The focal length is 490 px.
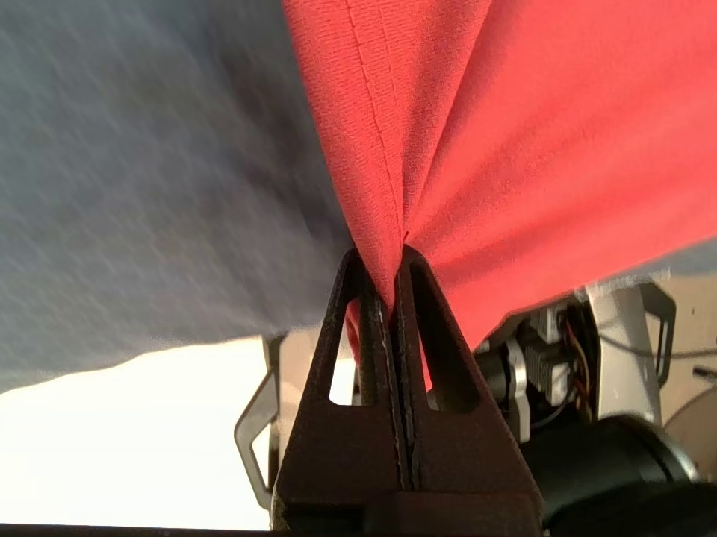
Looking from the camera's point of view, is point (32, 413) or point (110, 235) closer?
point (110, 235)

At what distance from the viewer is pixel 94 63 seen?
0.094 metres

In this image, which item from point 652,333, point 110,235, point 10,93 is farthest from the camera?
point 652,333

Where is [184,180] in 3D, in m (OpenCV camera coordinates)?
(-0.041, -0.021, 0.112)

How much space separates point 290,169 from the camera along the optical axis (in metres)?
0.122

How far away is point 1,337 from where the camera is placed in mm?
132

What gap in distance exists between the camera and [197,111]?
10.5 cm

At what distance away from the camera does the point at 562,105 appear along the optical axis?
145 mm

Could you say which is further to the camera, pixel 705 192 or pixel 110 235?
pixel 705 192

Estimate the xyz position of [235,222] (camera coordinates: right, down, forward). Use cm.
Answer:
(-3.2, -1.2, 12.5)

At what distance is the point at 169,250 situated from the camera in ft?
0.404

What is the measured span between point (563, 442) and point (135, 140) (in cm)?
43.5

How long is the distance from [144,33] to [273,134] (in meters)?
0.033

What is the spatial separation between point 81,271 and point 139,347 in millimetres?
46

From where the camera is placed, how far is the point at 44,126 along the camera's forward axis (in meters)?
0.097

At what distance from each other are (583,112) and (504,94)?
3.0 centimetres

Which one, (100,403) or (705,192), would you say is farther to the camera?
(100,403)

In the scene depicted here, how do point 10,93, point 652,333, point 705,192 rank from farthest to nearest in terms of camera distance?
point 652,333, point 705,192, point 10,93

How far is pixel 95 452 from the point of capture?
776mm

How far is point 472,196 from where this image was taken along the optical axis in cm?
14.8

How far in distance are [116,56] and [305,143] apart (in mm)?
44

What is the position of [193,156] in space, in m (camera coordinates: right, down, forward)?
(-0.038, -0.026, 0.110)

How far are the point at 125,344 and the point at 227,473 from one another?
82.1cm
